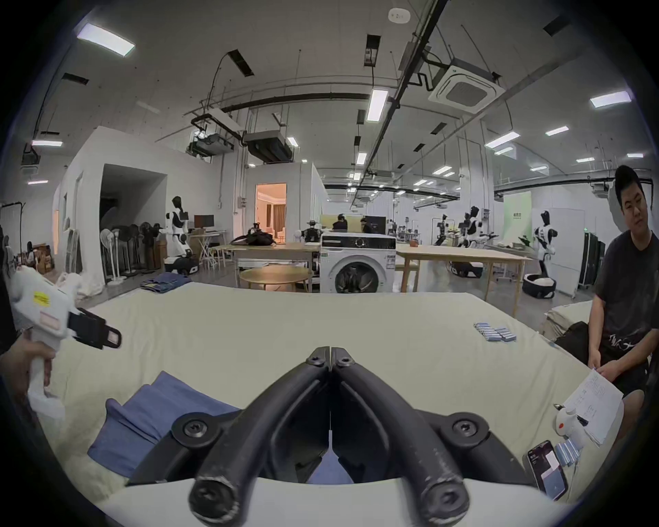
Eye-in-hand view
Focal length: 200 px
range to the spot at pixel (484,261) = 1417 mm
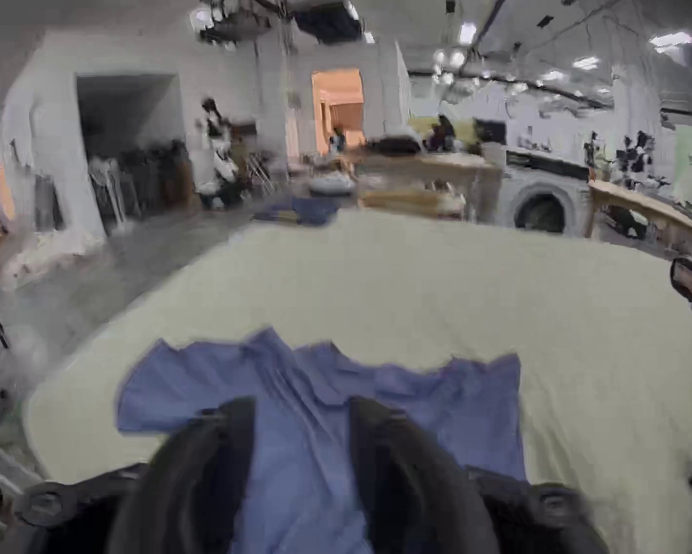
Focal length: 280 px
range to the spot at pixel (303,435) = 274 mm
